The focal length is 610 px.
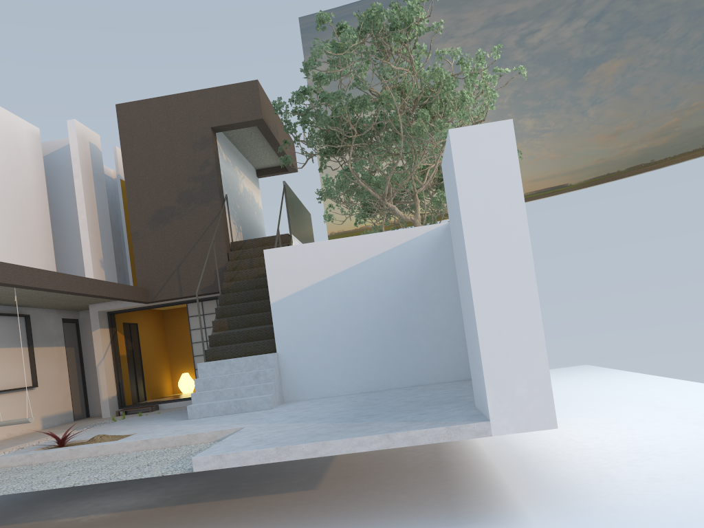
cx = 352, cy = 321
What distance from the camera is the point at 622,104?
19.1 m

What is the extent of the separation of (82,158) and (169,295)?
3.38 metres

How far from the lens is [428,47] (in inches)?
878

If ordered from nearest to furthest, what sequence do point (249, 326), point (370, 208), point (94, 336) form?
1. point (249, 326)
2. point (94, 336)
3. point (370, 208)

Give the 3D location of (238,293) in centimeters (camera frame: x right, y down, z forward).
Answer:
(-188, -47, 1008)

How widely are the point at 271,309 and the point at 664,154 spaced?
15101mm

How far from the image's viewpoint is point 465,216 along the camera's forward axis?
462 cm

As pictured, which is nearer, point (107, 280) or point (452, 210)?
point (452, 210)

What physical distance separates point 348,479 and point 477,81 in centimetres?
723

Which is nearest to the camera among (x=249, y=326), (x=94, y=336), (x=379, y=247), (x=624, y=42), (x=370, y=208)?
(x=379, y=247)

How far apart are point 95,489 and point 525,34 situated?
65.1ft

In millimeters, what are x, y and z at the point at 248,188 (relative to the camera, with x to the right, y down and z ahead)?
(-2315, -2968, 13582)

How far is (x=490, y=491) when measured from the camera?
543 centimetres

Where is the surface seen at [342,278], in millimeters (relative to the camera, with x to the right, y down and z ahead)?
(-134, -614, 8750)

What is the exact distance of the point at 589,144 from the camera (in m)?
19.8

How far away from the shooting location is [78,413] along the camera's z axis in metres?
12.1

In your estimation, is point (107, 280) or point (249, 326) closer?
point (249, 326)

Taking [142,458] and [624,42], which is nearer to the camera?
[142,458]

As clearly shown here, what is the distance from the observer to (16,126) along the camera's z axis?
11212mm

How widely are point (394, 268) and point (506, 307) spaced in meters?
4.20

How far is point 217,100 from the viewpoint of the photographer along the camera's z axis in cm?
1118

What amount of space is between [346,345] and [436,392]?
1.90m

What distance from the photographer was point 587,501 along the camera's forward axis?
15.6 ft
